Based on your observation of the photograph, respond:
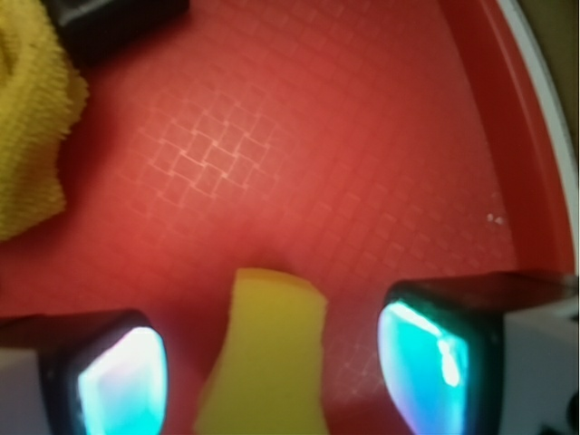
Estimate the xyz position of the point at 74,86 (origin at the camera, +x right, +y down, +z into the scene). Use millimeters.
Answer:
(-56, -38, 78)

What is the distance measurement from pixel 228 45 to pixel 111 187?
66mm

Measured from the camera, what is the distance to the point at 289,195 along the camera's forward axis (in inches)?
4.31

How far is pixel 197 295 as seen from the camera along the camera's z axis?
0.349 ft

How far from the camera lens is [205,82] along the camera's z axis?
0.106 m

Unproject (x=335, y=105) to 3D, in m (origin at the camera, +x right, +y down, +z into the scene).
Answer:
(0.023, -0.044, 0.111)

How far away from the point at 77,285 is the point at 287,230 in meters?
0.077

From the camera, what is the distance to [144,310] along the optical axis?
10.4 cm

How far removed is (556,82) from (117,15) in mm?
191

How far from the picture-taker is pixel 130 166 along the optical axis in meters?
0.103

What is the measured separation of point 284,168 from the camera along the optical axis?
0.109 metres

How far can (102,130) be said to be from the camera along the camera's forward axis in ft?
0.332

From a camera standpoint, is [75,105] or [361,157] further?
[361,157]

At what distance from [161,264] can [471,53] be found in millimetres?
145

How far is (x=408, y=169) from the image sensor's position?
0.377ft

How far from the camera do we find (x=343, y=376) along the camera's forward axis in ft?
0.369

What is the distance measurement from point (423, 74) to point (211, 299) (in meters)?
0.120

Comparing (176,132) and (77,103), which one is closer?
(77,103)

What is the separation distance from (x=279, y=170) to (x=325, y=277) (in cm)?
4.3

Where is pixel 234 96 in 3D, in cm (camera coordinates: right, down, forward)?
(-1.5, -4.5, 10.7)

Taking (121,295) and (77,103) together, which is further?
(121,295)
